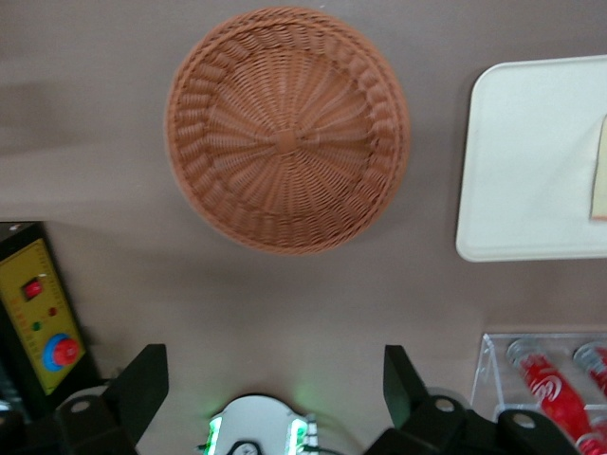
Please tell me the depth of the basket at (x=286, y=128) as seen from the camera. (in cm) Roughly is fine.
In this image, the depth of the basket at (x=286, y=128) is roughly 48 cm.
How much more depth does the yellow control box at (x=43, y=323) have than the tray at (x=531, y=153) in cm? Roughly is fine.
Subtracting the depth of the tray at (x=531, y=153) from that of the yellow control box at (x=43, y=323) gives 9 cm.
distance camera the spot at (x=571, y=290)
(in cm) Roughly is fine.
From where the picture was taken, the spot at (x=571, y=290) is about 56 cm away.
